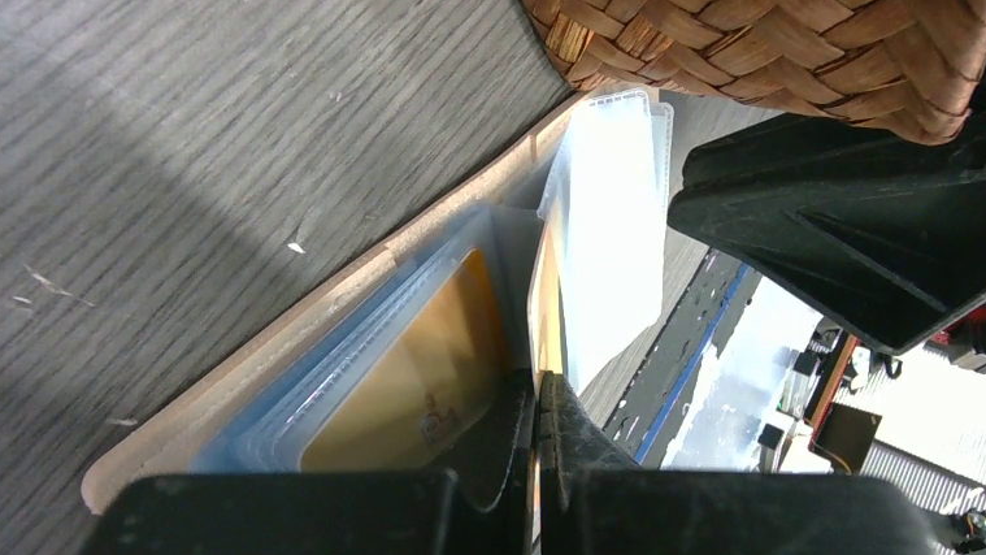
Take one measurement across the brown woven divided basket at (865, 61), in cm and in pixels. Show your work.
Actual size ≈ 7.5 cm
Edges: (559, 70), (981, 70)
Size in the image = 981 - 559 = 422 px
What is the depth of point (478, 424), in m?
0.10
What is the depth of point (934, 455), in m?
3.46
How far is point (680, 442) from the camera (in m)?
0.36
